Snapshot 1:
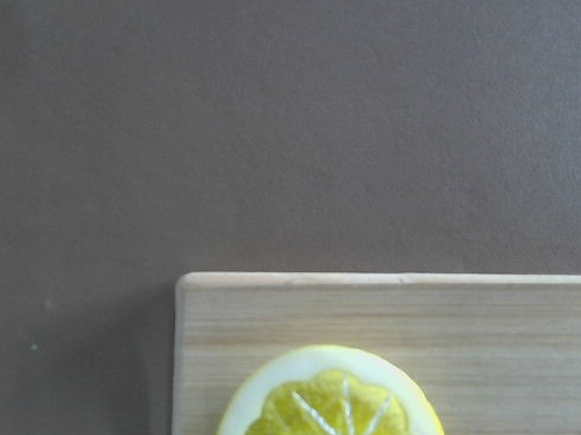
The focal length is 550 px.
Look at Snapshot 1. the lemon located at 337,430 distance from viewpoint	0.14 m
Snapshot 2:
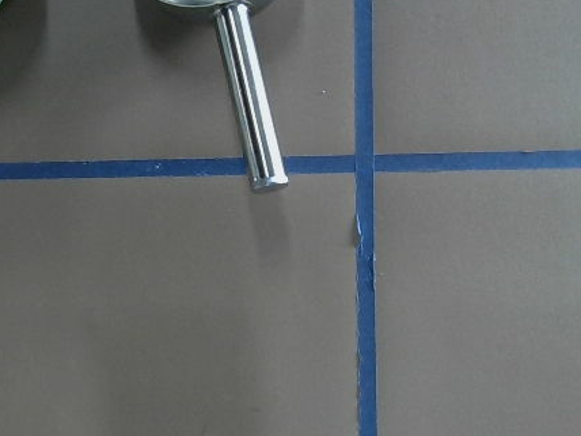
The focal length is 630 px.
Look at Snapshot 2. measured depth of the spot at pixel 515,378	0.35 m
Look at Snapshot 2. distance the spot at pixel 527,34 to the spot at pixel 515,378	0.19 m
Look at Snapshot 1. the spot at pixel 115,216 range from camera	0.17 m
